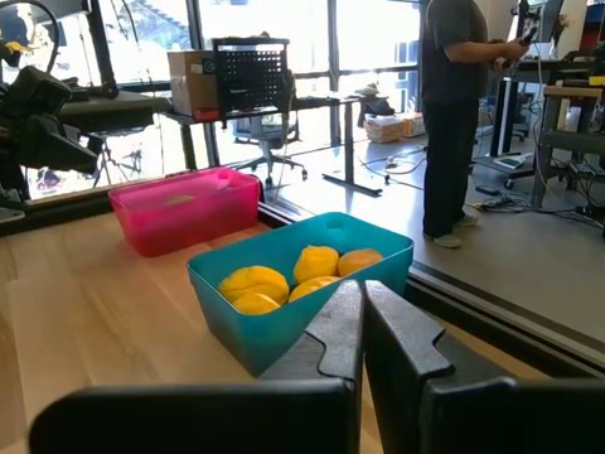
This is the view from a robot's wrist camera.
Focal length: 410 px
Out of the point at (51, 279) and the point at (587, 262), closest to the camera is the point at (51, 279).
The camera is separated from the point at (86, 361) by 0.4 meters.
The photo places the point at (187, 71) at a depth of 2.4 meters.
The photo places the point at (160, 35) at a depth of 3.7 meters.
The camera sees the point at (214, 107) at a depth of 2.6 meters.
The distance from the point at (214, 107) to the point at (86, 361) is 2.4 meters.
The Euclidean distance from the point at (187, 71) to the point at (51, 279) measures 2.2 meters.
